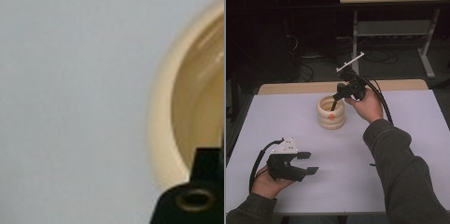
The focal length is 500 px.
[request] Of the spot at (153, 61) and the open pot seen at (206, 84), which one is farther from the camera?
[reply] the spot at (153, 61)
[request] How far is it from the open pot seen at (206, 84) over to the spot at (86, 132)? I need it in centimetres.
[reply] ~12.4 cm
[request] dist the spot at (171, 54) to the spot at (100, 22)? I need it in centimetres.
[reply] ~14.9 cm
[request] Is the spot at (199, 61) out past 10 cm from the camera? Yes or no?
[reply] yes
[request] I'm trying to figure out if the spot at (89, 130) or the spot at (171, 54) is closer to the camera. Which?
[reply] the spot at (171, 54)
